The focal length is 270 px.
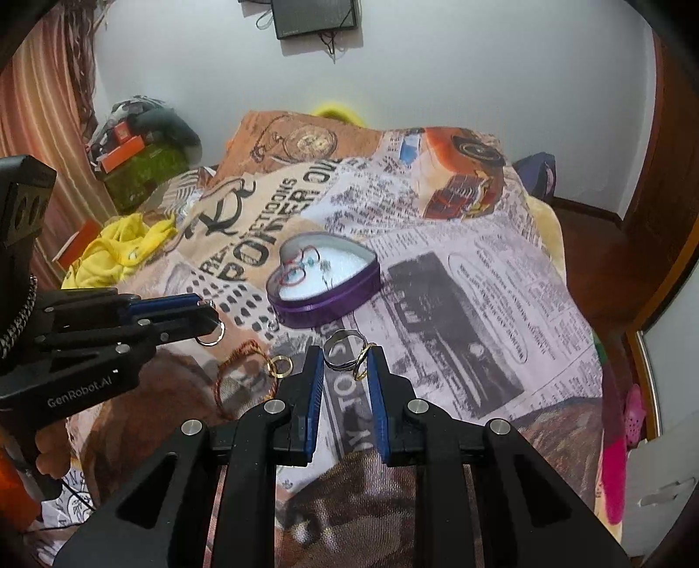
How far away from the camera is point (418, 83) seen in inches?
39.61

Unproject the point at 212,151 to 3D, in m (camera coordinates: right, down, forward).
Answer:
(-0.834, -0.893, 1.456)

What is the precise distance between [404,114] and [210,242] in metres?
1.286

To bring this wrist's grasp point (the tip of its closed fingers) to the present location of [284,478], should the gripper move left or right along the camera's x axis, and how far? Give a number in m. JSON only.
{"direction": "left", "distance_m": 0.035}

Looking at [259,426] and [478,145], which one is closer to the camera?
[259,426]

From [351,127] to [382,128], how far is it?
625 mm

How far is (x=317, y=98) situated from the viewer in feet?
3.790

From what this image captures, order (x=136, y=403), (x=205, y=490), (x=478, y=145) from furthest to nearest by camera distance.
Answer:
(x=478, y=145)
(x=136, y=403)
(x=205, y=490)

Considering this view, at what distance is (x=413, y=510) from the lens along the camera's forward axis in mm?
112

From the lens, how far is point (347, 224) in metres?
0.327

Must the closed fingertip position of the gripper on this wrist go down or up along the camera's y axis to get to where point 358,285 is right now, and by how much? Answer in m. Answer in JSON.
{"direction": "up", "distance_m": 0.039}

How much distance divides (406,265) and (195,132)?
1.781m

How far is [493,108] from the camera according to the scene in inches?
39.19

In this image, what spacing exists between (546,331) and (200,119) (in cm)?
188.0

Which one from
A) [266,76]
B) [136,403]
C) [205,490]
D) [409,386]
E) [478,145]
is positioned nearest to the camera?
[205,490]

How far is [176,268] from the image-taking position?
258mm

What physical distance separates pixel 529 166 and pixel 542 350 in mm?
1324

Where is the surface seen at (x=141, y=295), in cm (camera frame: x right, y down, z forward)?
(-20.7, 0.7, 22.5)

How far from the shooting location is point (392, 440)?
67mm

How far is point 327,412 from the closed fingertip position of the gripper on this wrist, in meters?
0.063

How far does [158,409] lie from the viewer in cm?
15.4

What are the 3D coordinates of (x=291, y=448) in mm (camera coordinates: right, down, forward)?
(-14, 44, 64)

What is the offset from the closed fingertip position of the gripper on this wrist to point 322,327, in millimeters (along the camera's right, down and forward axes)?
(-17, -4, 97)

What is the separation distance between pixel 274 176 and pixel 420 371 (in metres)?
0.361

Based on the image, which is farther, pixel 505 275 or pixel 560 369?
pixel 505 275

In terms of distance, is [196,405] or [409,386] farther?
[196,405]

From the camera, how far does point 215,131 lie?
134.5 centimetres
